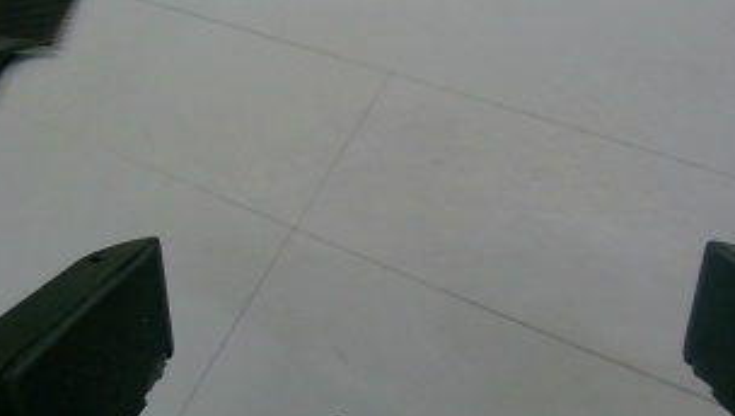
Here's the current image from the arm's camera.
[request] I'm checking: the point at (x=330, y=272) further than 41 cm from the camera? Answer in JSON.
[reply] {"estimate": false}
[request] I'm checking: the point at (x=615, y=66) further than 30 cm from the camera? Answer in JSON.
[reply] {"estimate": false}
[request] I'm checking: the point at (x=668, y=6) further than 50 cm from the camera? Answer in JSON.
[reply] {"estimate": false}
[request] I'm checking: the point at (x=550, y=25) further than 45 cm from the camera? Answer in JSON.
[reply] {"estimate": false}
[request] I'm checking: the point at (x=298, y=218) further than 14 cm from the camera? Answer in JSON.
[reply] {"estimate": true}
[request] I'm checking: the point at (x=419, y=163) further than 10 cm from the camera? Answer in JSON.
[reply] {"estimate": true}
